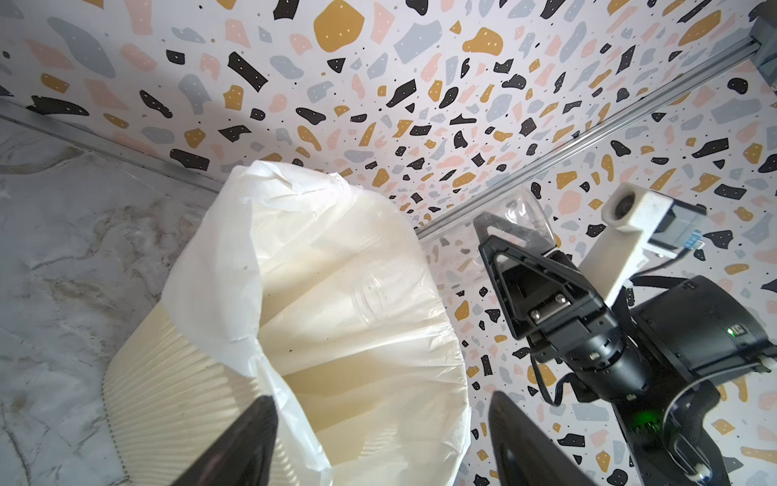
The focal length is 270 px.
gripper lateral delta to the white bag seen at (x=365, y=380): Left: 2.3 cm
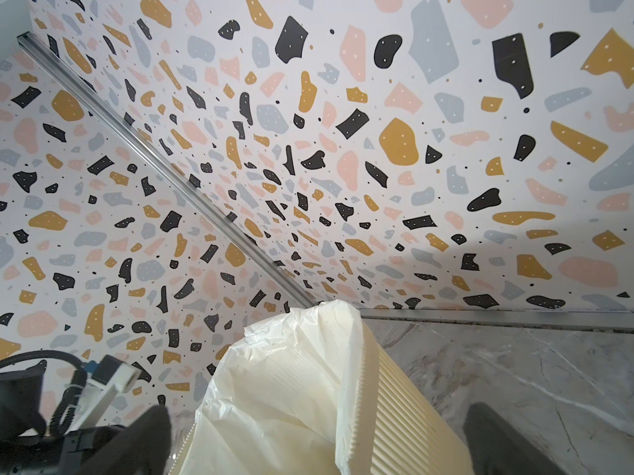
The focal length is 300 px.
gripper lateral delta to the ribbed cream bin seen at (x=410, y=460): Right: 6.6 cm
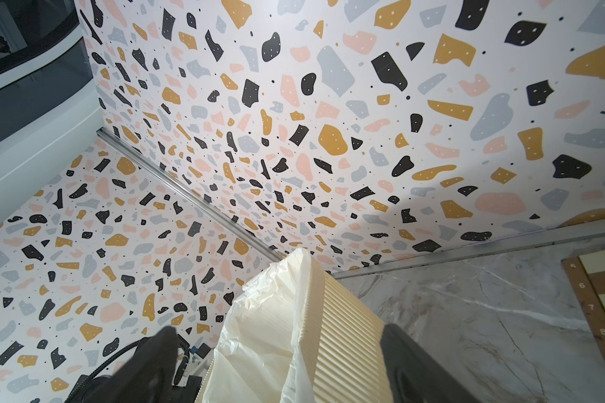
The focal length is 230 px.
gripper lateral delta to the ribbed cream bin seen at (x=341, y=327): Right: 6.0 cm
